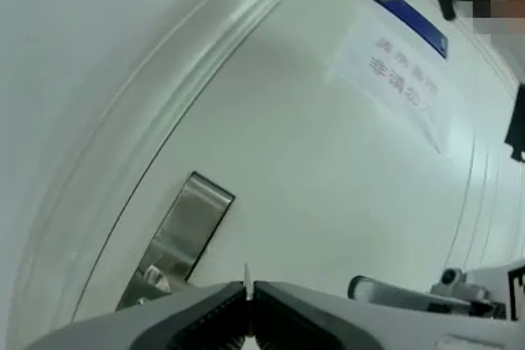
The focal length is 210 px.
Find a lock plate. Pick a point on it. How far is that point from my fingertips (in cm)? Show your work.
Where the fingertips would meet: at (254, 279), depth: about 11.0 cm
Lock plate: at (186, 232), depth: about 27.0 cm
Ahead = object depth - fingertip depth = 27.0 - 11.0 = 16.0 cm
Right of the fingertips: about -8.0 cm
Down from the fingertips: about 1.1 cm
Straight-line distance = sqrt(ahead^2 + right^2 + down^2) = sqrt(16.0^2 + (-8.0)^2 + 1.1^2) = 17.9 cm
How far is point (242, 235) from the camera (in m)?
0.284
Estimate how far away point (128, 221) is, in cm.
27.0
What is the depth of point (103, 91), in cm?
27.2
